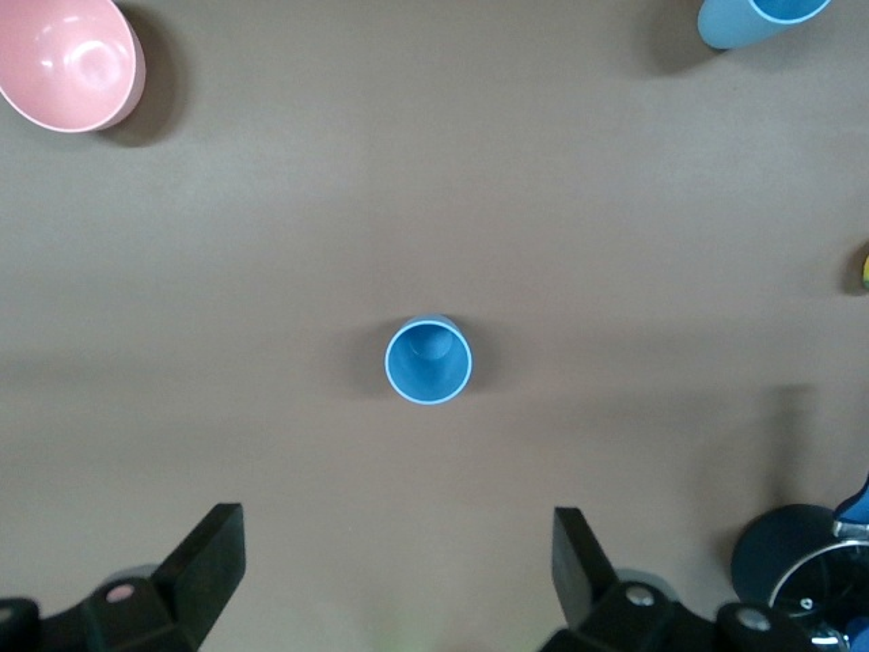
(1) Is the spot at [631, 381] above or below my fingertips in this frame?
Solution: Above.
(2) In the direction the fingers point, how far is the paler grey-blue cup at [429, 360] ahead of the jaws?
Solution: 41.2 centimetres.
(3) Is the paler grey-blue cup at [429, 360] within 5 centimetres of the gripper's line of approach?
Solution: Yes.
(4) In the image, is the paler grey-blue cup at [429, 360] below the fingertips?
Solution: No.
